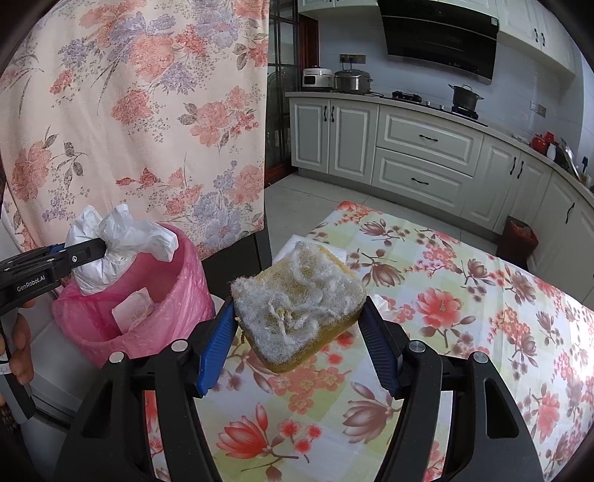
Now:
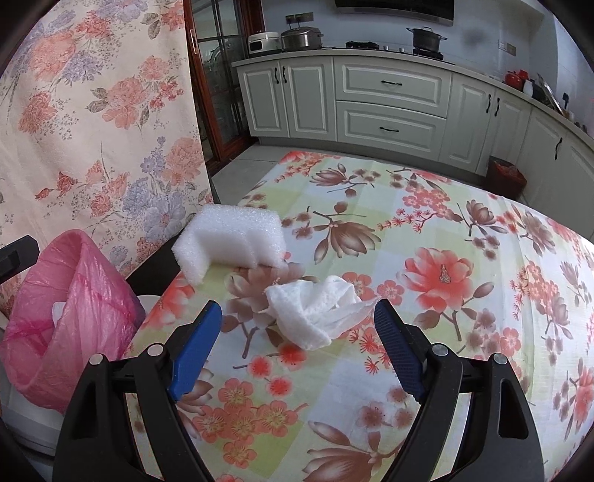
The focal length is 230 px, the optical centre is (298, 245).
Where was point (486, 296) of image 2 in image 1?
[469, 324]
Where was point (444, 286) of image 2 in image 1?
[441, 313]
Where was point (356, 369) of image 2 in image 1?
hidden
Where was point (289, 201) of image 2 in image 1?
[344, 242]
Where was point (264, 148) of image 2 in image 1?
[302, 179]
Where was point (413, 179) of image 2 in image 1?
[432, 238]
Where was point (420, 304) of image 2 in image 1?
[424, 322]
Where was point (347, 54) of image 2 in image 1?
[393, 105]
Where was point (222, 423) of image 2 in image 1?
[292, 381]
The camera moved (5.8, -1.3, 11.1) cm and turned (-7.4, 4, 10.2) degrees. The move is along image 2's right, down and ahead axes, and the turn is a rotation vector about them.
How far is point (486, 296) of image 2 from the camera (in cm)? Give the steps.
In image 1: (469, 324)
Lens distortion: too large to triangulate
Estimated depth ≈ 16.1 cm
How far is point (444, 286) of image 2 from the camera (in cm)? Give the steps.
In image 1: (441, 313)
Lens distortion: too large to triangulate
Estimated depth ≈ 17.9 cm
